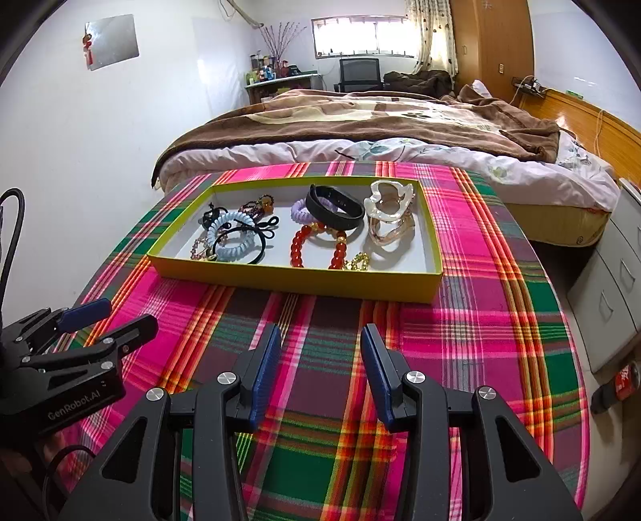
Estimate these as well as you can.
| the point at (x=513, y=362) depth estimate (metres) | 0.13 |
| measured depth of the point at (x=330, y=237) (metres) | 0.24 |
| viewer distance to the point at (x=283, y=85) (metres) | 2.07 |
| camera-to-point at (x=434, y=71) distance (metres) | 1.67 |
